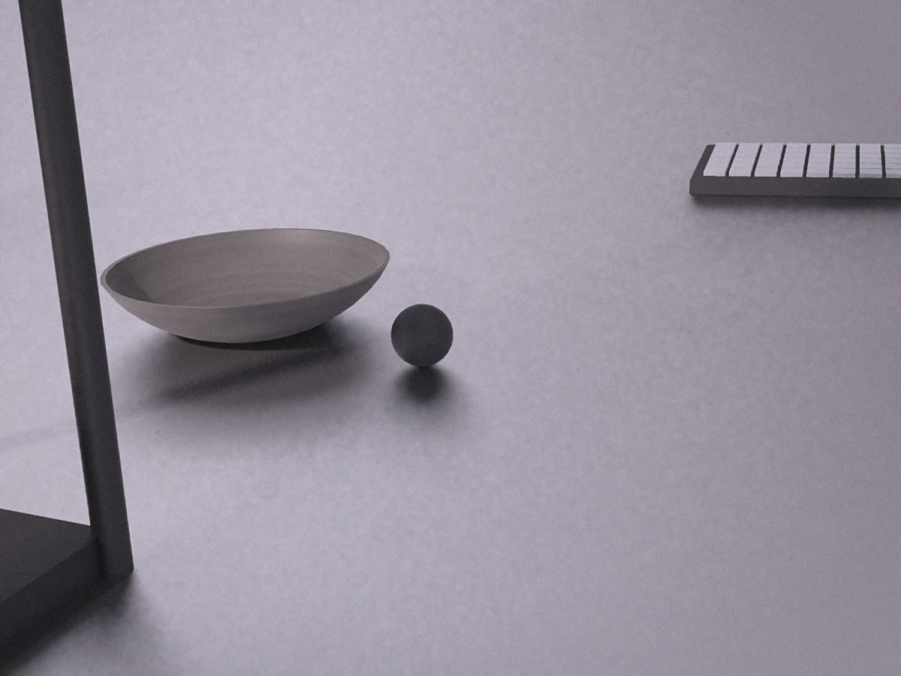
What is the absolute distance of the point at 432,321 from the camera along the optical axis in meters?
0.76

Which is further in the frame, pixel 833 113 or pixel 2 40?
pixel 2 40

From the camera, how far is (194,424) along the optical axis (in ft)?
2.33

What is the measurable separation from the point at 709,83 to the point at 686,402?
3.136ft

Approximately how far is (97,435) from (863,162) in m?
0.74

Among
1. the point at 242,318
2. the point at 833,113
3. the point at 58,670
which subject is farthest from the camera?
the point at 833,113

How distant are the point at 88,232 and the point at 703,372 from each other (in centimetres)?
34.6

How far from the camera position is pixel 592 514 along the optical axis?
596 millimetres

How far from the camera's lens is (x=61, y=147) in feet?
1.67

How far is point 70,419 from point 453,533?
23.8cm

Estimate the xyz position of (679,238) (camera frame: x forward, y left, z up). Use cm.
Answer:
(99.4, -15.5, 6.8)

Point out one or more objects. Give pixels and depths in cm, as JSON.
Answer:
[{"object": "bowl", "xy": [246, 282], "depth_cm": 91.0}]

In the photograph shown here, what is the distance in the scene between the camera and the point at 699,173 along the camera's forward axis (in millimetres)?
1116

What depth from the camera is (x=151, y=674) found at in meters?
0.49

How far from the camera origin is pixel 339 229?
1.06 metres

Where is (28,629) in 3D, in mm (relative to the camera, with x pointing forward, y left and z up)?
(525, 151, -105)

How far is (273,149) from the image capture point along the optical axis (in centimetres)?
135.9

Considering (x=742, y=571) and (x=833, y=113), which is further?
(x=833, y=113)
